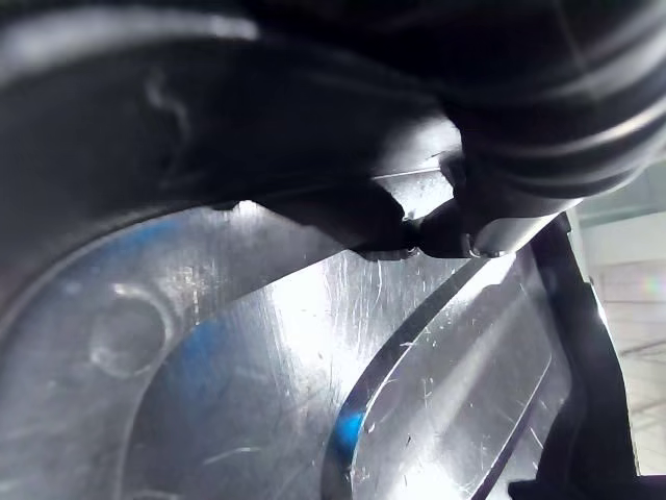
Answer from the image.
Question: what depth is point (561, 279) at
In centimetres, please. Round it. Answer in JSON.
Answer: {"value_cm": 24}

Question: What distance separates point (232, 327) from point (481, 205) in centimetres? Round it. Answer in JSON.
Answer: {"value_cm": 8}

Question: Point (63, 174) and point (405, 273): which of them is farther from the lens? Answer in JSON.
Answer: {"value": "point (405, 273)"}

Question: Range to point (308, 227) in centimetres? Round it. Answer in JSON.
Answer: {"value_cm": 10}

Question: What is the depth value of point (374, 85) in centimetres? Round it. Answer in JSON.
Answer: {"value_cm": 7}

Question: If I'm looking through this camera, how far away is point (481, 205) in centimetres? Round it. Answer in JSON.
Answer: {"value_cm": 8}

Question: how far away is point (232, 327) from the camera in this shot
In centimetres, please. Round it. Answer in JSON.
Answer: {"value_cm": 9}

